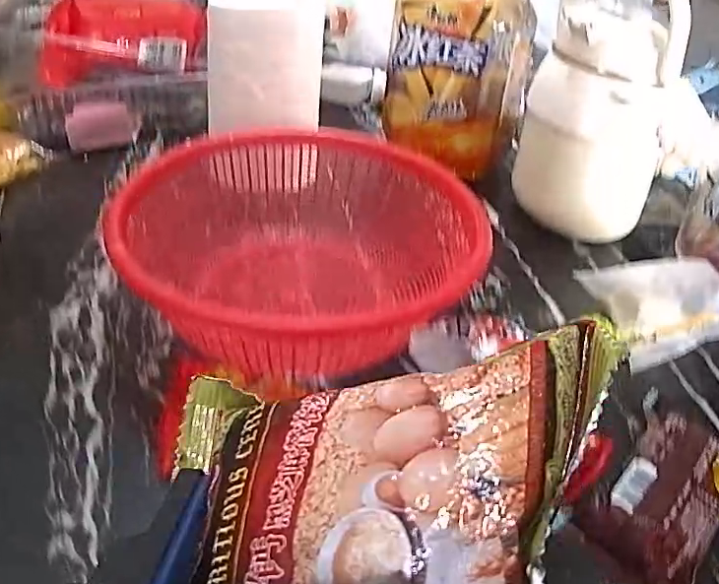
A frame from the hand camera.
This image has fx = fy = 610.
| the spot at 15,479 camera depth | 20.6 centimetres |
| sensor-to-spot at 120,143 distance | 44.4 centimetres |
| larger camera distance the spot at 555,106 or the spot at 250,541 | the spot at 555,106 |
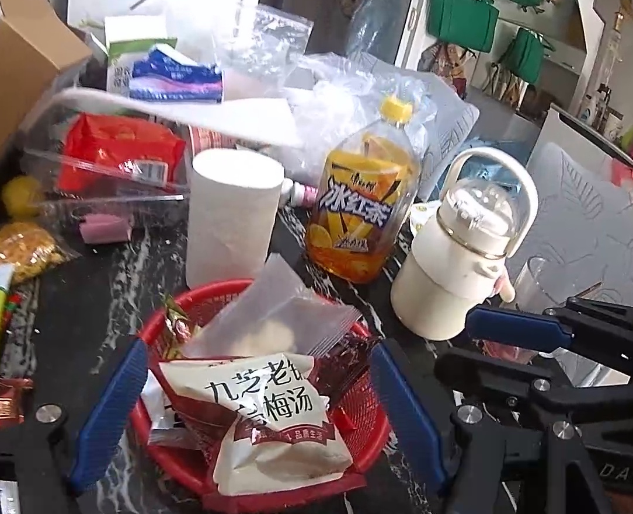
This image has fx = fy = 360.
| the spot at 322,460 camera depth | 14.9 centimetres |
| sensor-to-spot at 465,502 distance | 5.1 centimetres |
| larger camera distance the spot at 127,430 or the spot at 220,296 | the spot at 220,296 |
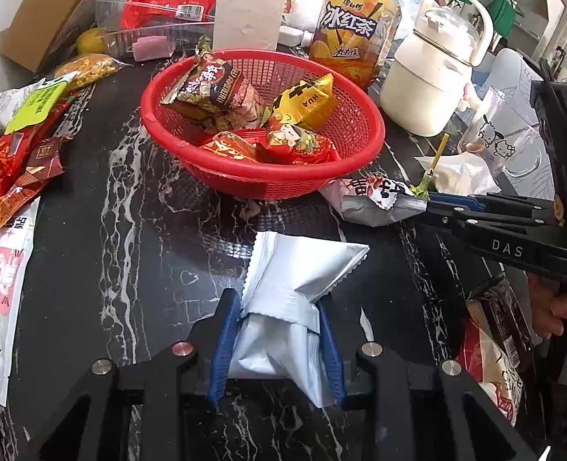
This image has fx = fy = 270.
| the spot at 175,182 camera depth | 18.9 centimetres |
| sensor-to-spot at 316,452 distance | 11.1 centimetres |
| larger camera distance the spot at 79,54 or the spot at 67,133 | the spot at 79,54 |
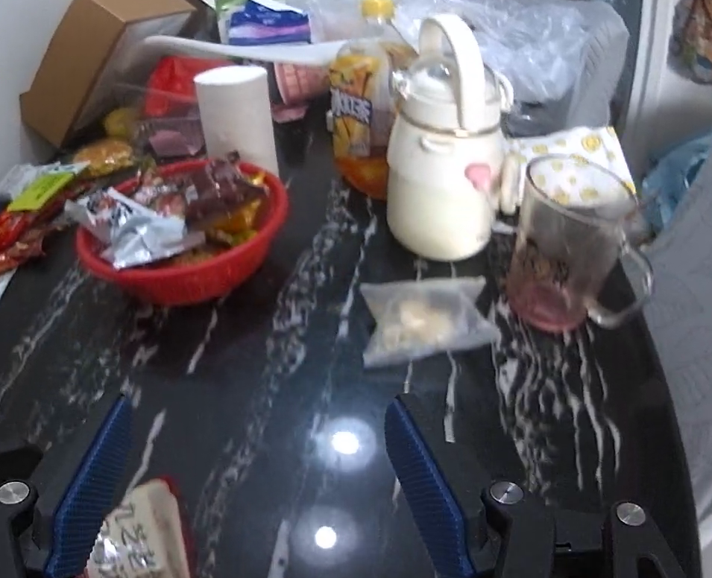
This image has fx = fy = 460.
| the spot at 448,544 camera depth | 7.5 centimetres |
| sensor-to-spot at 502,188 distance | 33.0 centimetres |
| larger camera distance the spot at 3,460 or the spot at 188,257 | the spot at 188,257 |
